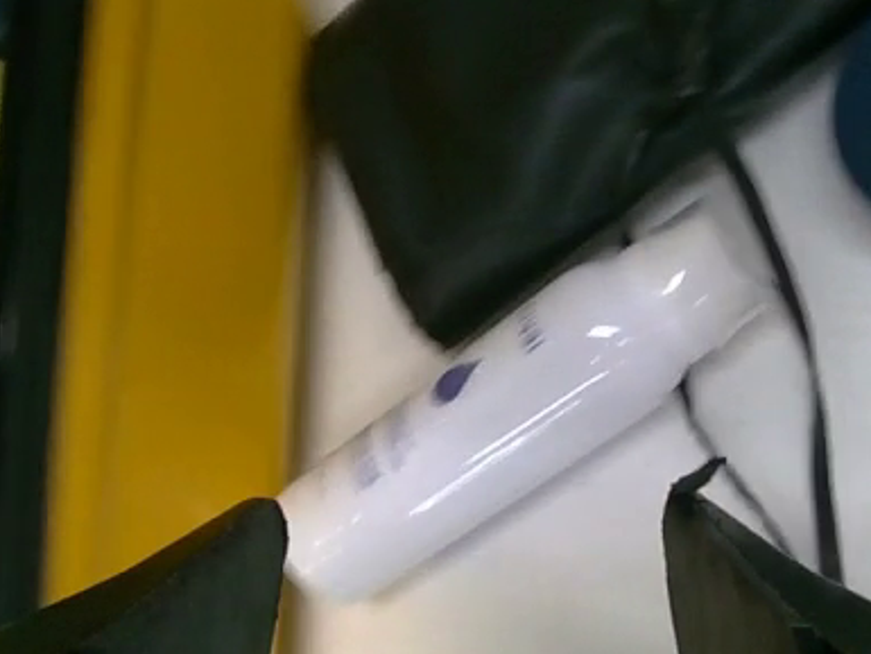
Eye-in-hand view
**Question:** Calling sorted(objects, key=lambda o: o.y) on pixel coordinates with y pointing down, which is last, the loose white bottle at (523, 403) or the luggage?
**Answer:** the loose white bottle

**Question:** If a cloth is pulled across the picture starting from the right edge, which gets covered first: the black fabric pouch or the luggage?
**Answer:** the black fabric pouch

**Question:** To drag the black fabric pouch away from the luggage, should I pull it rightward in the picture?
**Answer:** yes

